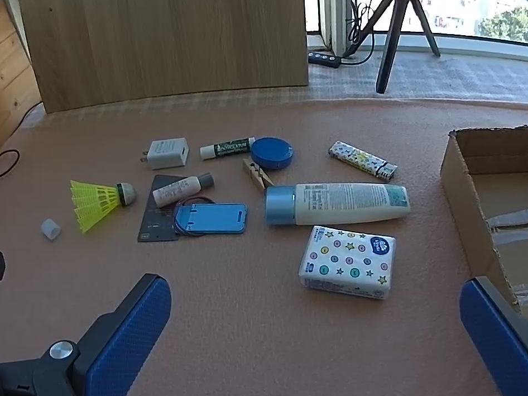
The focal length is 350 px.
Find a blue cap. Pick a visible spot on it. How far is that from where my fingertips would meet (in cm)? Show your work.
Where the fingertips would meet: pixel (316, 274), depth ≈ 12.9 cm
Blue cap: pixel (279, 197), depth ≈ 33.9 cm
Forward = object depth − fingertip depth = 33.9 − 12.9 = 21.0 cm
Right of the fingertips ≈ -3.5 cm
Down from the fingertips ≈ -1.8 cm
Total distance = √(forward² + right² + down²) = √(21.0² + (-3.5)² + (-1.8)²) = 21.4 cm
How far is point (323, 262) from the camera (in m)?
0.287
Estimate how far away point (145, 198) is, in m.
0.385
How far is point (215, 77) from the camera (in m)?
0.535
